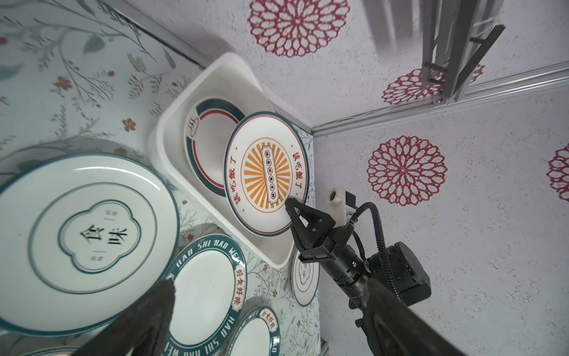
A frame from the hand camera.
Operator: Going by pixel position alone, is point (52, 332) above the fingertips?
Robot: No.
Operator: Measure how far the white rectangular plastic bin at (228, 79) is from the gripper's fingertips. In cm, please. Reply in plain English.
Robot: I estimate 35.0 centimetres.
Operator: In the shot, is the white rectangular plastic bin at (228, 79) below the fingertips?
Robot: No.
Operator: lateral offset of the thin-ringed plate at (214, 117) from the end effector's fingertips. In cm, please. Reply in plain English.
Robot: Just about 10.1 centimetres left.
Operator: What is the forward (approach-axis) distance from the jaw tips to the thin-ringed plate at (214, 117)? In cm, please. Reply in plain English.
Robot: 30.1 centimetres ahead.
